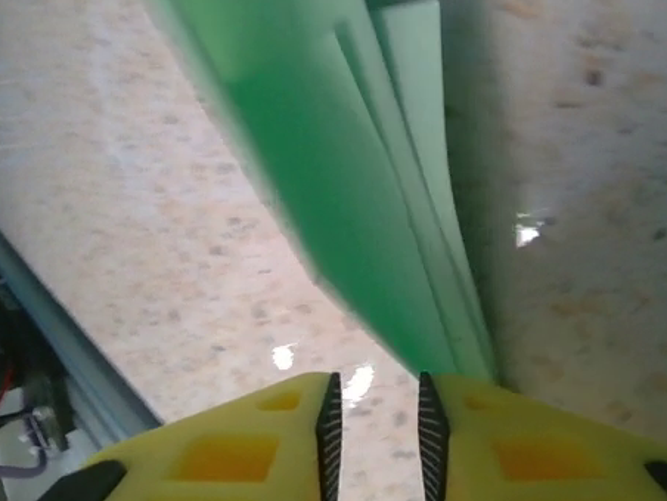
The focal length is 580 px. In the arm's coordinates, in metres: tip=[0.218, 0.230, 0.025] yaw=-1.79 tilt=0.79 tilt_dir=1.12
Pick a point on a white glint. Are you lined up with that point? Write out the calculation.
White glint: at (359, 383)
Spot straight below the gripper: (423, 372)
Error right in the image ≈ -0.026 m
Error up in the image ≈ -0.021 m
Image right, in the arm's axes = (cos(yaw), sin(yaw)) = (cos(-1.79), sin(-1.79)) = (-0.217, -0.976)
Image up, in the arm's axes = (-sin(yaw), cos(yaw)) = (0.976, -0.217)
Move = error right · image right + error up · image up = -0.026 · (-0.217, -0.976) + (-0.021) · (0.976, -0.217) = (-0.015, 0.030) m
Goal = tip + move = (0.218, 0.230) + (-0.015, 0.030) = (0.203, 0.260) m
Length of the move = √((-0.015)² + 0.030²) = 0.034 m
Lined up (within 0.02 m)? 0.034 ≥ 0.02, so no
